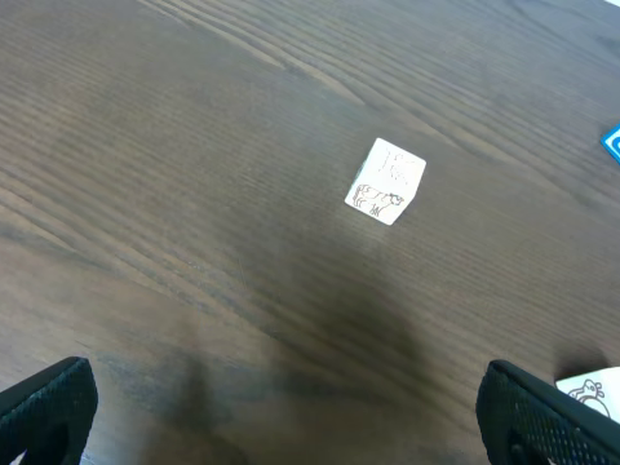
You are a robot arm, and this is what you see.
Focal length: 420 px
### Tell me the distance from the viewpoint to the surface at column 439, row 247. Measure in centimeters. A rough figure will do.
25 cm.

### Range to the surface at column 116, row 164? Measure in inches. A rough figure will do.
8 in.

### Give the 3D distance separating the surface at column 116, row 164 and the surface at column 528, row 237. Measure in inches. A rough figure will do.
10 in.

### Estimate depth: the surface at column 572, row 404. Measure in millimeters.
74 mm.

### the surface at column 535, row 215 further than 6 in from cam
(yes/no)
Yes.

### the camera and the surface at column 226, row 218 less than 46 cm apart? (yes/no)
Yes.

